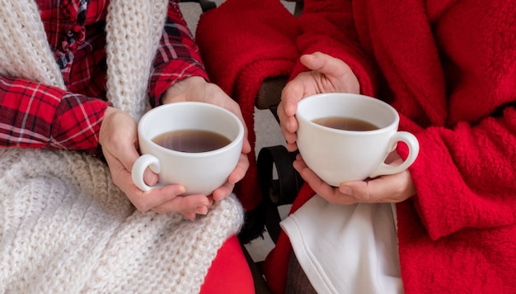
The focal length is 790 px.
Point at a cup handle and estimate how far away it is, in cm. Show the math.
Pixel: (406, 162)
Edges: (375, 177), (414, 135)
Size in pixels = sqrt((414 - 375)^2 + (177 - 135)^2) = 57 px
Real size: about 5.6 cm
Depth = focal length * real size / size in pixels = 790 * 5.6 / 57 = 77.6 cm
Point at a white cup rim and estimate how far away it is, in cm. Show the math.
Pixel: (191, 154)
Edges: (138, 125), (243, 133)
Size in pixels = sqrt((243 - 138)^2 + (133 - 125)^2) = 105 px
Real size: about 10.5 cm
Depth = focal length * real size / size in pixels = 790 * 10.5 / 105 = 79.0 cm
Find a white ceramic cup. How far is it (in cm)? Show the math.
Pixel: (350, 144)
Edges: (299, 127), (418, 152)
Size in pixels = sqrt((418 - 299)^2 + (152 - 127)^2) = 122 px
Real size: about 12.2 cm
Depth = focal length * real size / size in pixels = 790 * 12.2 / 122 = 79.0 cm
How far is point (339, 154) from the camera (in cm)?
77.3
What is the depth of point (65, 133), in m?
0.848
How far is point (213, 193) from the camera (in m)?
0.825
